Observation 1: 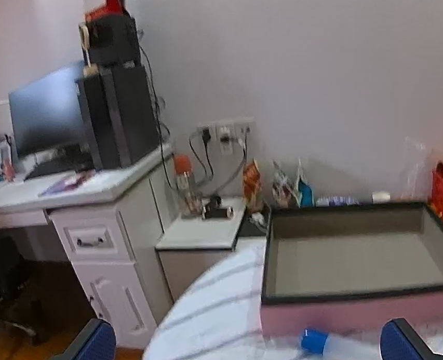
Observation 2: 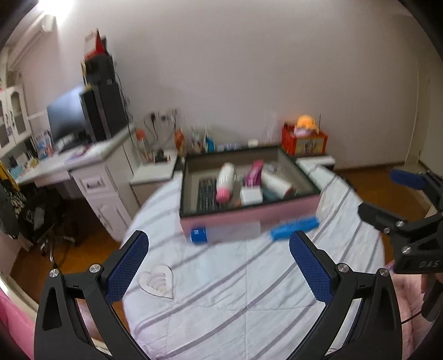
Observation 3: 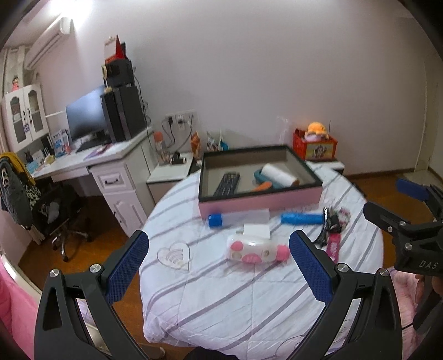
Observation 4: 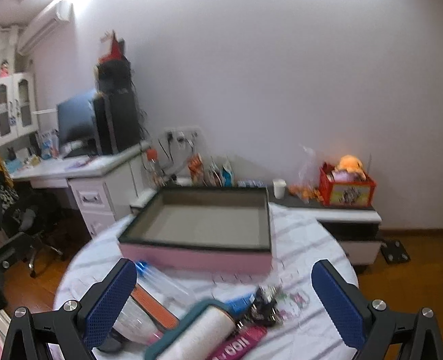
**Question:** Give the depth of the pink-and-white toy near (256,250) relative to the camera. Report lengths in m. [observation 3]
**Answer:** approximately 0.24 m

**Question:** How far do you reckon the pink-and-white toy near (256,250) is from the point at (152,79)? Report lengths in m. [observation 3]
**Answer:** approximately 1.34 m

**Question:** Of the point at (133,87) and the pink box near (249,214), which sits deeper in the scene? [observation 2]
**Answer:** the point at (133,87)

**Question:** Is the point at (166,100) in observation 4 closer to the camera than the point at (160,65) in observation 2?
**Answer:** no

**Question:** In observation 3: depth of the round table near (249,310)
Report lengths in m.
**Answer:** approximately 0.19 m

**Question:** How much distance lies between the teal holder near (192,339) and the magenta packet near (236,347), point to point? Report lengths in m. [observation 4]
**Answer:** approximately 0.06 m

